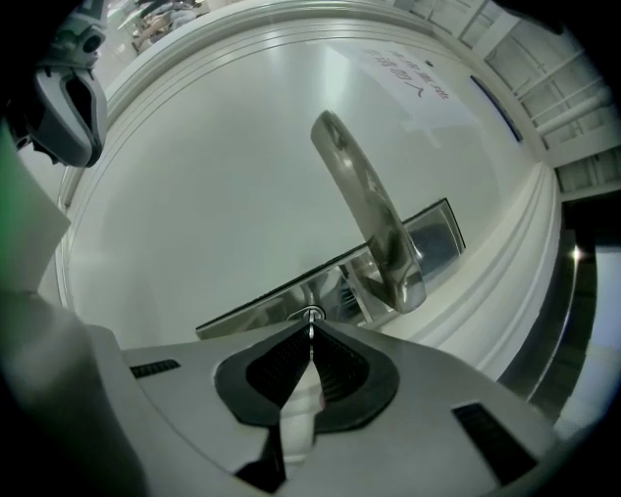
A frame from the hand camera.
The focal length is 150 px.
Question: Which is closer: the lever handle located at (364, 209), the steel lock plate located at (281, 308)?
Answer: The lever handle

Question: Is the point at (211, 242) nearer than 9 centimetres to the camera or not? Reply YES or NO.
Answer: NO

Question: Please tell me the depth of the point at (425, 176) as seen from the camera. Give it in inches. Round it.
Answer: 6 inches

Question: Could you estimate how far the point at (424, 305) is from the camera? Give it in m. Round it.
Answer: 0.12 metres

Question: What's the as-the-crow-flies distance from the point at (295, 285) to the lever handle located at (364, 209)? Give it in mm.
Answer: 90 millimetres

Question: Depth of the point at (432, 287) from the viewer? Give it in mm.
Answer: 133 millimetres

